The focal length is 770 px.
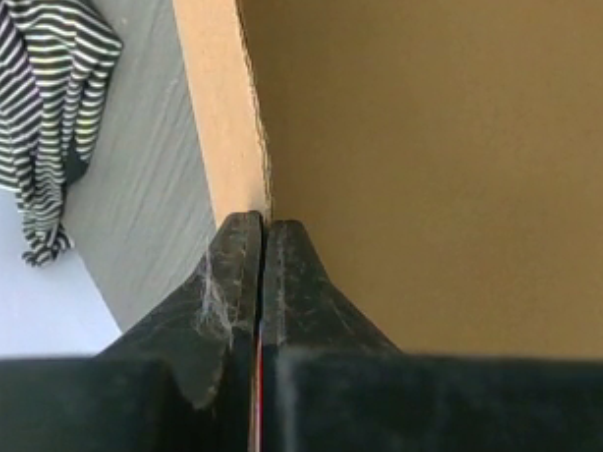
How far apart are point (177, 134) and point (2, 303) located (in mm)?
313

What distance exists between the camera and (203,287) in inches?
4.11

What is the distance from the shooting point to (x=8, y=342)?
2.368 ft

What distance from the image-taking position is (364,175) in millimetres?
207

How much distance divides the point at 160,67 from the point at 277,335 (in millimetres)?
469

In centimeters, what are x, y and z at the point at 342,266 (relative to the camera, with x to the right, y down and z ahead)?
(1.1, 1.0, 20.8)

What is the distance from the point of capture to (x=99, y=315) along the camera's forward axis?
772 millimetres

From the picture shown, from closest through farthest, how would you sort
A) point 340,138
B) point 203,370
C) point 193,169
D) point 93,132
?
point 203,370
point 340,138
point 193,169
point 93,132

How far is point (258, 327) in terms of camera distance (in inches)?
3.67

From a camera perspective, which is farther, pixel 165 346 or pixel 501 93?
pixel 501 93

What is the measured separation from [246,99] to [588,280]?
0.172m

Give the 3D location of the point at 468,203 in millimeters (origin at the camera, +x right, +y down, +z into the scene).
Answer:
(49, -7, 229)

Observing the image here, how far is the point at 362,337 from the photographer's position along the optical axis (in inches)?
3.54

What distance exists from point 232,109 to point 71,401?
11.5 centimetres

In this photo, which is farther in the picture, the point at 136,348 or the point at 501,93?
the point at 501,93

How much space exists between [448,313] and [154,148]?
383 mm

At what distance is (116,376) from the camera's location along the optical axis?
0.120ft

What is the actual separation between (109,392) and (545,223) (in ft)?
0.757

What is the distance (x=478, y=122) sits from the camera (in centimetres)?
22.7

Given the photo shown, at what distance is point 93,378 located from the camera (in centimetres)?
3.5

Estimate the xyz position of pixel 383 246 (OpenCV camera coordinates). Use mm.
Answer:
(22, 5, 214)

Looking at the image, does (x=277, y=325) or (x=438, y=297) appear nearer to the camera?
(x=277, y=325)

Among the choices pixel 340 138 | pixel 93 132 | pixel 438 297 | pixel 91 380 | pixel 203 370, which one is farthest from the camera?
pixel 93 132
